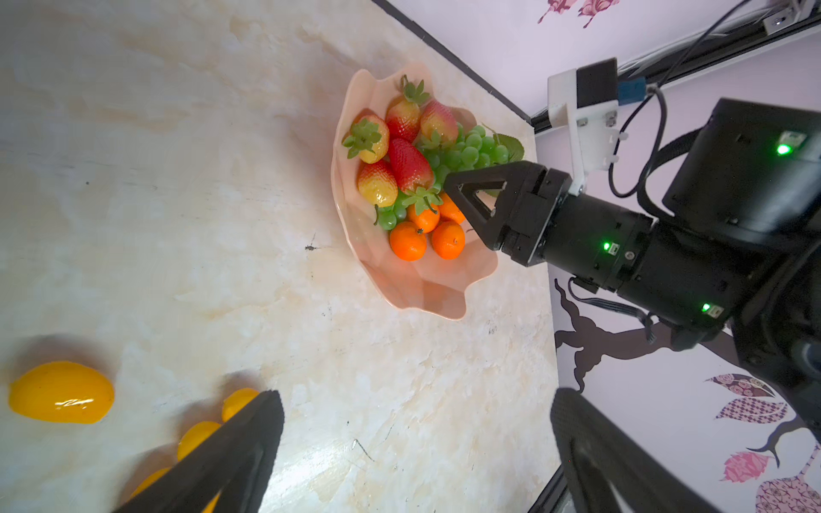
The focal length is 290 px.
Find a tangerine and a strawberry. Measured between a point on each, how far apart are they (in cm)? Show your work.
Tangerine: pixel (409, 243), depth ≈ 30.7 cm
Strawberry: pixel (403, 113), depth ≈ 29.2 cm
Gap across the image ≈ 12.4 cm
Depth gap = 30.7 - 29.2 = 1.5 cm
Total distance = sqrt(gap across the image^2 + depth gap^2) = sqrt(12.4^2 + 1.5^2) = 12.5 cm
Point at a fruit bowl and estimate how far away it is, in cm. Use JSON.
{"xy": [426, 284], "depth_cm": 32.3}
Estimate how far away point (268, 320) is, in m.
0.231
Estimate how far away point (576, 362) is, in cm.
68.5
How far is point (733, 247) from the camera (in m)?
0.166
